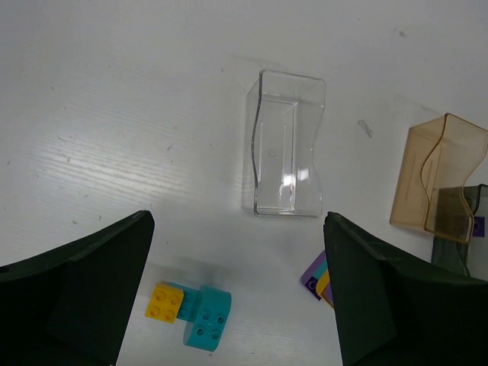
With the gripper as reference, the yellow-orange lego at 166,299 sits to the left.
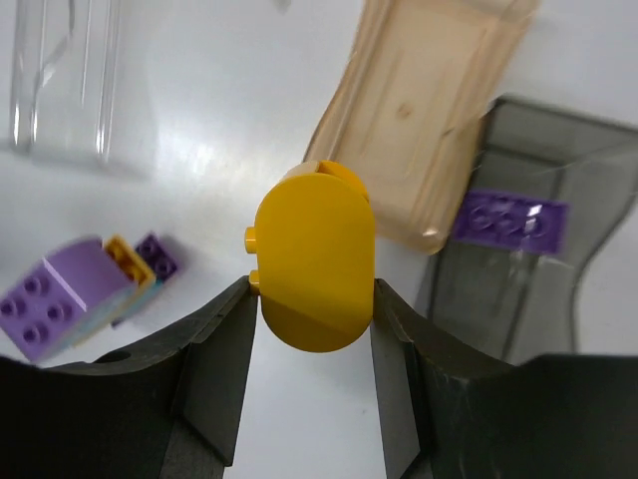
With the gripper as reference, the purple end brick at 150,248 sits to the left.
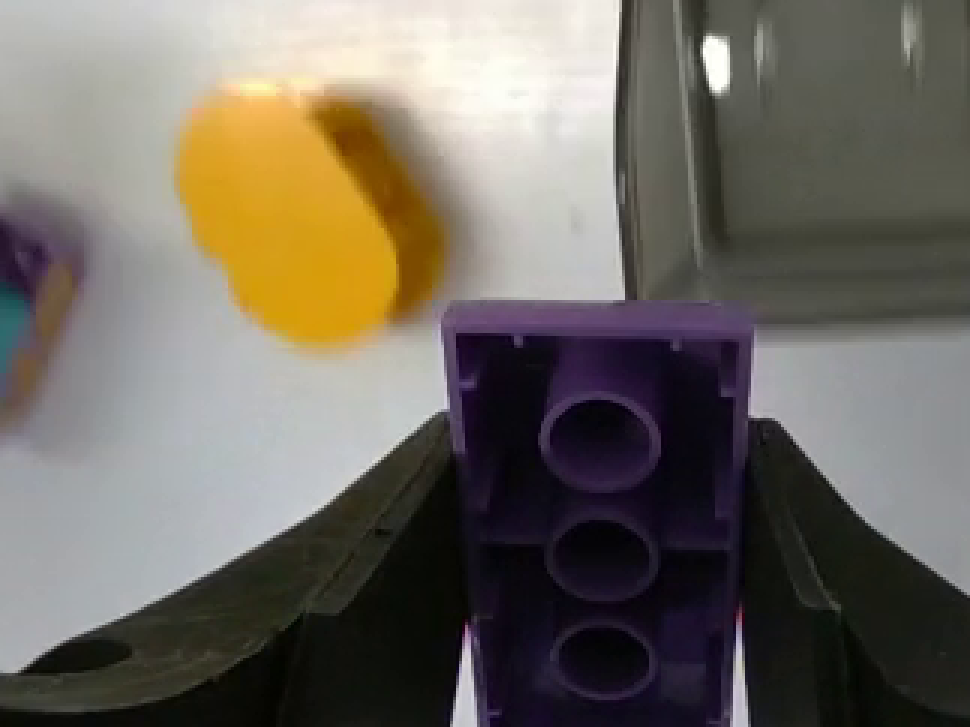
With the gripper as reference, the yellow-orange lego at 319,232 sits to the left.
